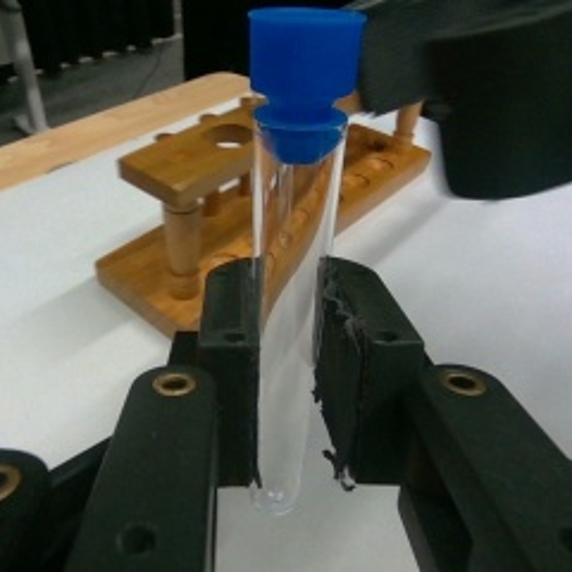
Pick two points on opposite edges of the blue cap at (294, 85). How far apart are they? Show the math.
Actual span ≈ 1.2 cm
Endpoints: (253, 85), (353, 85)
Span in pixels = 353 - 253 = 100 px
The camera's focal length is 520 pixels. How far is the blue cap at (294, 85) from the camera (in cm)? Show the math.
Distance = focal length × actual span / span in pixels = 520 × 1.2 / 100 = 6.2 cm
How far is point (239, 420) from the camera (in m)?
0.081
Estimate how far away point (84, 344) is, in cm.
24.4
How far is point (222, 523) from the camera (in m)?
0.184
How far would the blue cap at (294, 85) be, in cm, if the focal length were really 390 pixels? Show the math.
Distance = focal length × actual span / span in pixels = 390 × 1.2 / 100 = 4.7 cm
